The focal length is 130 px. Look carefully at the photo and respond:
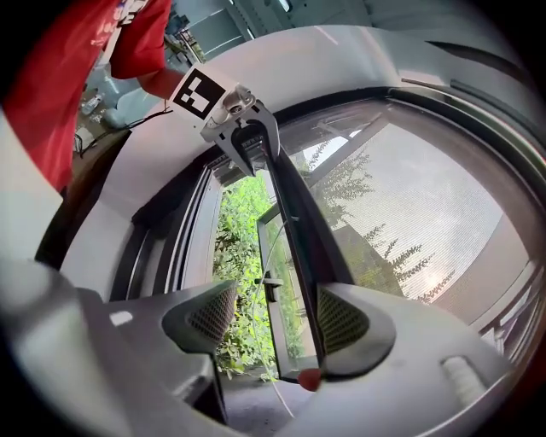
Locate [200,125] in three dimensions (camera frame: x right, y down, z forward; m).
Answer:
(-0.099, -0.131, 0.149)

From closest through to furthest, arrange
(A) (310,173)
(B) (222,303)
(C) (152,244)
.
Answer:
1. (B) (222,303)
2. (A) (310,173)
3. (C) (152,244)

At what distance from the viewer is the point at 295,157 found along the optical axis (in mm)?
472

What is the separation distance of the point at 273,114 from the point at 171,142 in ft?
1.16

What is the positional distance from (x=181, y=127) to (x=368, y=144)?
655 millimetres

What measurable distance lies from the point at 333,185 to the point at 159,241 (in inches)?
39.17

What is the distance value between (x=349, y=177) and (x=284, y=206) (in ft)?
1.34

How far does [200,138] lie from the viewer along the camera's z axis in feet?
1.20

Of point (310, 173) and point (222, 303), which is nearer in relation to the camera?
point (222, 303)

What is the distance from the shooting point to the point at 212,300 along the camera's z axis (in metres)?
0.06

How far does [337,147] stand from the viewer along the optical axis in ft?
1.43

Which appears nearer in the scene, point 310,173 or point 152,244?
point 310,173

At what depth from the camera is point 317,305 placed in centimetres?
8.1

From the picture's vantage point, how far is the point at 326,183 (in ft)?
1.58

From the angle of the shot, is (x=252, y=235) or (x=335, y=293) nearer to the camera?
(x=335, y=293)

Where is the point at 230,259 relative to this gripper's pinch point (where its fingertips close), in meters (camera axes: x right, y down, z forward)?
(-0.187, 0.150, 0.511)

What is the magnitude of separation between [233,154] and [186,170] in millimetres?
354

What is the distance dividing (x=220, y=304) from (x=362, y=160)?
54.9 centimetres

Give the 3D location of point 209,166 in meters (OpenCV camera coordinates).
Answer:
(-0.206, -0.179, 0.406)

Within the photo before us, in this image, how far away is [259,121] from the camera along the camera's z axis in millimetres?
181

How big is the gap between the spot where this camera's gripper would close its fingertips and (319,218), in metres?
0.07

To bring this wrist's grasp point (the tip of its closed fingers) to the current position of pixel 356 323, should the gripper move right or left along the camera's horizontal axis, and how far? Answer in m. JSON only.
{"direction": "right", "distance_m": 0.046}

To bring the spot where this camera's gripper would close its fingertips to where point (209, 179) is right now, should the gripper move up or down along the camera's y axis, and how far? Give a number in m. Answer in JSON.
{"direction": "up", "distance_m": 0.174}

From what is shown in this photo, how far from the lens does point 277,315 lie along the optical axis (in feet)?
1.31

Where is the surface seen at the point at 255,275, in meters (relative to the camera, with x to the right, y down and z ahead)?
(-0.072, 0.291, 0.630)

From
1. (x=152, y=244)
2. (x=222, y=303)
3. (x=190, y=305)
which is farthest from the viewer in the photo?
(x=152, y=244)

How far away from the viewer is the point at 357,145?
407mm
